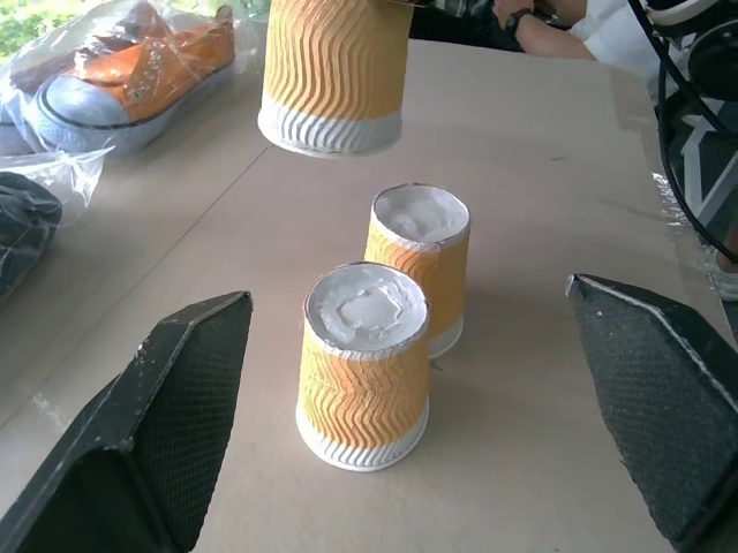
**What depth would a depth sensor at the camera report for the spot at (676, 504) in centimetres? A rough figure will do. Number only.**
7

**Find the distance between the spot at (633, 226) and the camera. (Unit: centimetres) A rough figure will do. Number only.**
36

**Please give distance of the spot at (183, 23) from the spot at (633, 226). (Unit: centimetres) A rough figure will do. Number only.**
50

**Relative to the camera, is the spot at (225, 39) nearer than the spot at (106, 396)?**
No

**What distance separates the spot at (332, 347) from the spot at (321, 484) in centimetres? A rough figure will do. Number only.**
8

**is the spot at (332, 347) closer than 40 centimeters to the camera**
Yes

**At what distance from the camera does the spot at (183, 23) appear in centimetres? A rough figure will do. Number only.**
50

